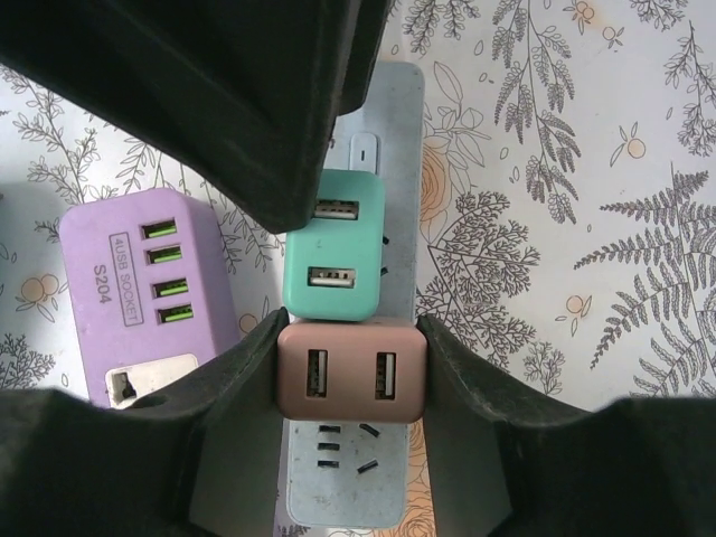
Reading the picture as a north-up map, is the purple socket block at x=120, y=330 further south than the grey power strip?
yes
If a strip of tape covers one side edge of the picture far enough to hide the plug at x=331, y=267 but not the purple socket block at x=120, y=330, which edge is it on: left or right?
right
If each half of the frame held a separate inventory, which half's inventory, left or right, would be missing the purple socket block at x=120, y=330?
right
